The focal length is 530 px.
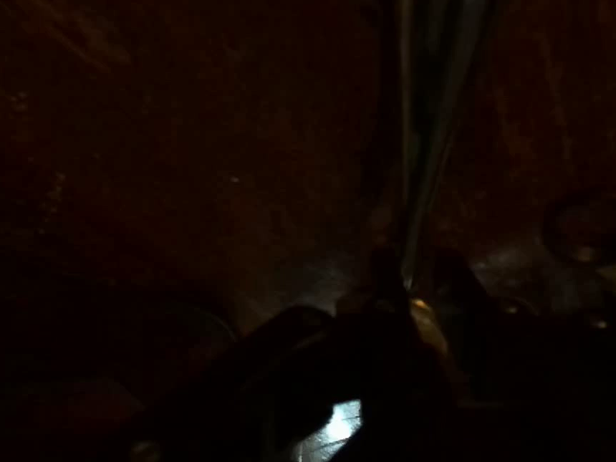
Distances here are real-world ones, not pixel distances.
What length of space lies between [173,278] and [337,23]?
10.9 cm

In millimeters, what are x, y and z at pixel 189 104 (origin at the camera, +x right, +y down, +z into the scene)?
(-29, -31, 128)

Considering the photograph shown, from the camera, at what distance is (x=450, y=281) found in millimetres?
151

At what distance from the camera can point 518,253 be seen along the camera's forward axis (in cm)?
19.5

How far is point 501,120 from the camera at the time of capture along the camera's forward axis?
0.464ft

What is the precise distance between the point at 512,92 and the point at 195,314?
0.140 m

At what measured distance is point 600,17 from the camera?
4.72 inches

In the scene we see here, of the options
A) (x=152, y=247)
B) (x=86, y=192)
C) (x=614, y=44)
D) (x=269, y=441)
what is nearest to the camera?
(x=269, y=441)

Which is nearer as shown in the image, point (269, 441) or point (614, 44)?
point (269, 441)

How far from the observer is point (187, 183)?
0.150 metres

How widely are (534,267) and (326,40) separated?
0.132 m

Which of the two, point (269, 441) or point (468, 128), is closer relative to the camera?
point (269, 441)

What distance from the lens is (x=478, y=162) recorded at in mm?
153

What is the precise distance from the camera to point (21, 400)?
9.65 inches

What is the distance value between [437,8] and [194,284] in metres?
0.125

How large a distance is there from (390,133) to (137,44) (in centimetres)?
6.7

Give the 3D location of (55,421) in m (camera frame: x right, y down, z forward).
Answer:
(-0.126, 0.095, 0.265)

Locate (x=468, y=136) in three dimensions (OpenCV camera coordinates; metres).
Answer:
(0.044, -0.026, 0.145)

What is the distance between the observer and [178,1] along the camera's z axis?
0.355 feet

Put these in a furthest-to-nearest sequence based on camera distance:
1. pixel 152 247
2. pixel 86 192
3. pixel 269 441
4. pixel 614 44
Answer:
1. pixel 152 247
2. pixel 86 192
3. pixel 614 44
4. pixel 269 441

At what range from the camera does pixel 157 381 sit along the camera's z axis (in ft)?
0.825

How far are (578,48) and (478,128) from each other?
0.099ft
